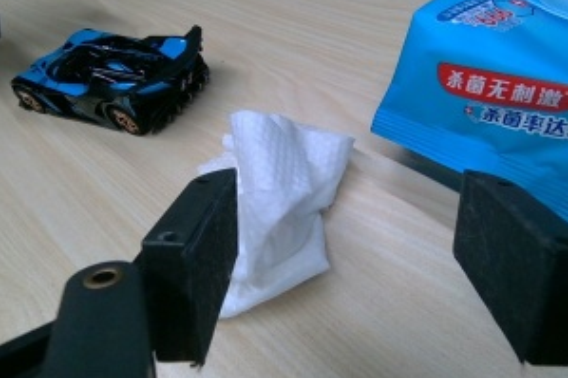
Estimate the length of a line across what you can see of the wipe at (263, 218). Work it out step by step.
Physical size ≈ 7.9 cm
Endpoints: (246, 311), (283, 117)
Size in the image = √((283 − 246)² + (311 − 117)²) = 197 px
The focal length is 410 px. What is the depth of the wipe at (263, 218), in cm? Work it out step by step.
Depth = focal length × physical size / size in the image = 410 × 7.9 / 197 = 16.4 cm
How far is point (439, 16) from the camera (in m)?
0.158
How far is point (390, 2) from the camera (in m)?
0.290
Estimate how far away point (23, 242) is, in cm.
20.1
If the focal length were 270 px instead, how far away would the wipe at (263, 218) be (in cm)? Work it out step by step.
Depth = focal length × physical size / size in the image = 270 × 7.9 / 197 = 10.8 cm
